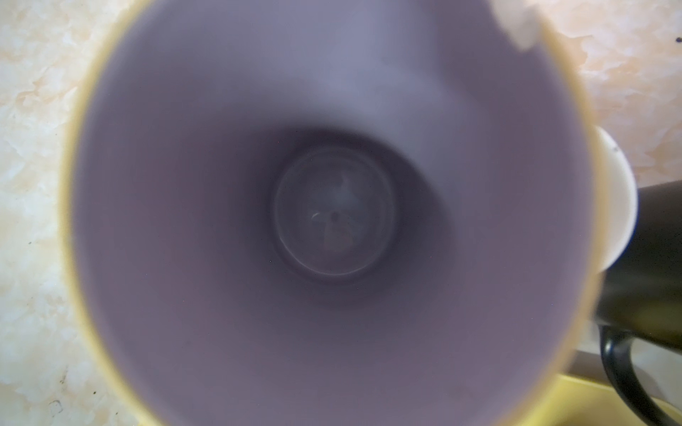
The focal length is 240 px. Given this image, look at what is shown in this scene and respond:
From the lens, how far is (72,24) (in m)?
0.28

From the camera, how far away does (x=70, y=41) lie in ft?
0.91

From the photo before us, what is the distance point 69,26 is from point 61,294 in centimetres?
28.7

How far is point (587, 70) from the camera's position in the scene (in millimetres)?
195

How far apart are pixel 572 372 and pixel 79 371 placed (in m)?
0.41

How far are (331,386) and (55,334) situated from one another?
319 mm

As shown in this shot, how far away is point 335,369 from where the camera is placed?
71mm

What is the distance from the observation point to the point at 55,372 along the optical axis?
0.22 metres

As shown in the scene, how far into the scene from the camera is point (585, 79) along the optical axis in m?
0.20

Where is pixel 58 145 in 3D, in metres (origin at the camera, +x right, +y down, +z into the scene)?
(-0.296, -0.058, 0.258)

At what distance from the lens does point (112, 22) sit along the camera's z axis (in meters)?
0.27

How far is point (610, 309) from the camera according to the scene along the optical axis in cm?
13.2

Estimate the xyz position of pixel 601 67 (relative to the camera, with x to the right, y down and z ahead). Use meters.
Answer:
(0.221, -0.103, 0.194)

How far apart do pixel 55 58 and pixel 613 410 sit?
59.6 centimetres

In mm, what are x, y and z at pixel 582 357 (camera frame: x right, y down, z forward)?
(177, 102, 168)

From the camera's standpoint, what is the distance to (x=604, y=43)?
19.6 centimetres
